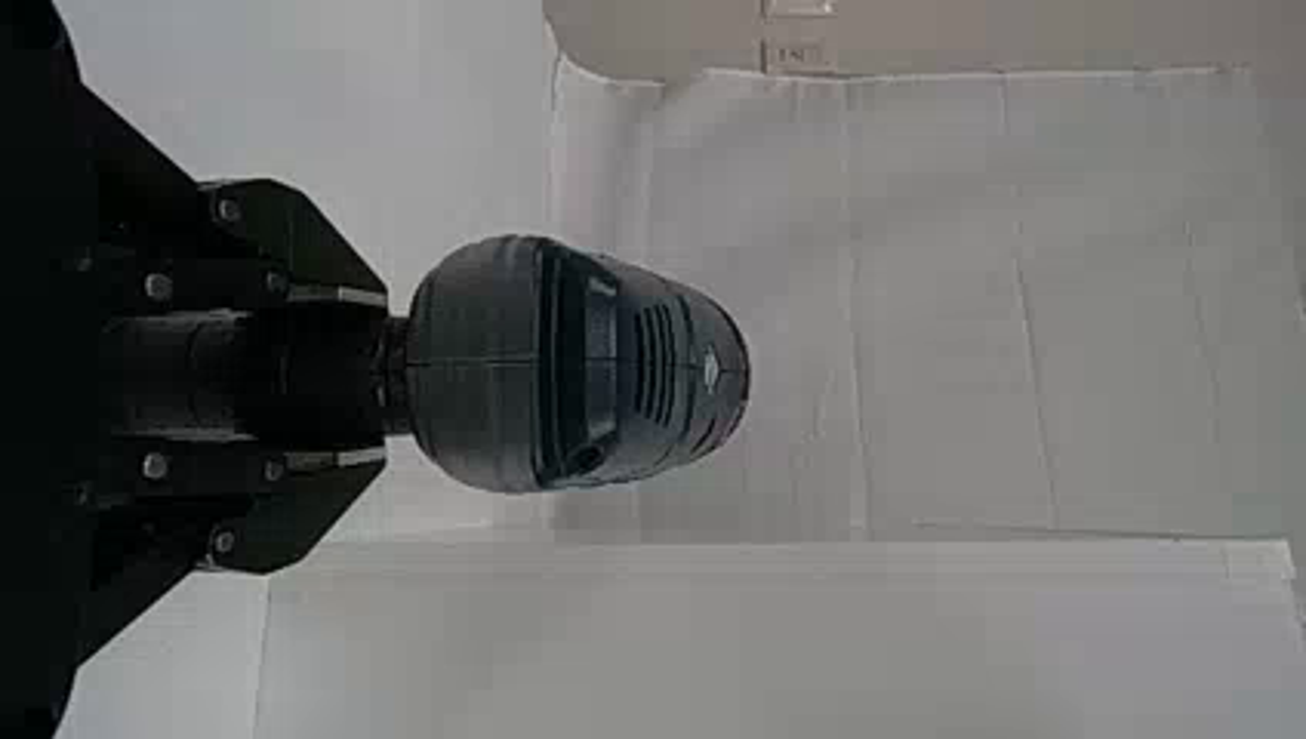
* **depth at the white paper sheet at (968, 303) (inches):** 35.3
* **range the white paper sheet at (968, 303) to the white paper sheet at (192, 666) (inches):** 35.9
